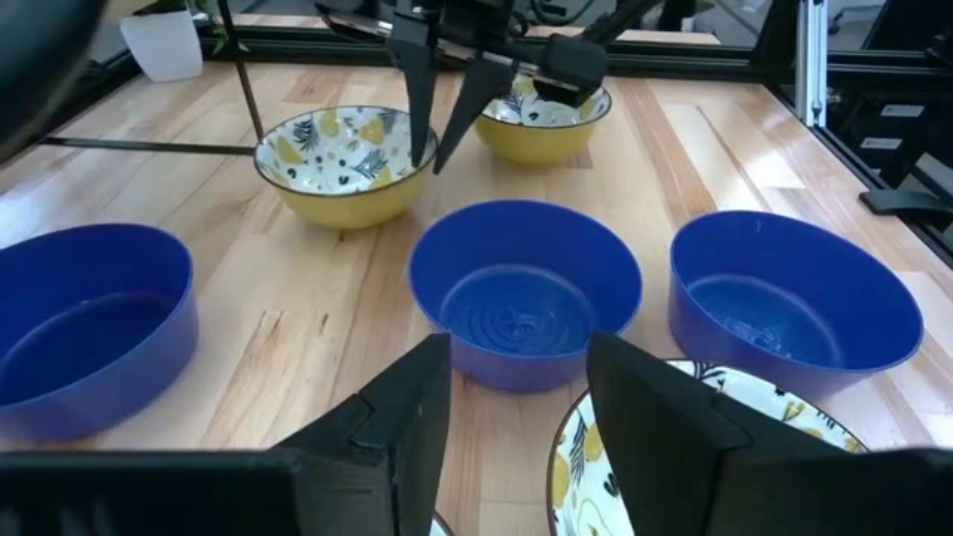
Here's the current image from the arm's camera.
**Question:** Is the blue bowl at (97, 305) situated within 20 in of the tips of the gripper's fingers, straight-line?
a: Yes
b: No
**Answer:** a

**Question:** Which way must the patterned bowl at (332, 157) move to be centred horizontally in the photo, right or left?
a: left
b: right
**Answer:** b

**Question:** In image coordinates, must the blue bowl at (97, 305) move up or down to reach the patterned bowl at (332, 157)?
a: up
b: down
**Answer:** a

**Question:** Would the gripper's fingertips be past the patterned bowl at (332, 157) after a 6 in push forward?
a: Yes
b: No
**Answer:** b

